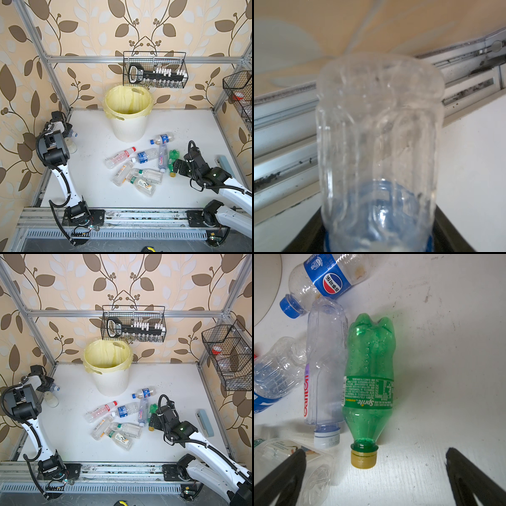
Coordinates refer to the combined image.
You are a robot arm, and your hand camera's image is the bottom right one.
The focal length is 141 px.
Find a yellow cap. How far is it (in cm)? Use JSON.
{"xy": [363, 459], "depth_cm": 15.2}
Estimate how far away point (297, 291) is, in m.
0.206
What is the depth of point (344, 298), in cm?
23.2
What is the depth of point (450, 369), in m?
0.176
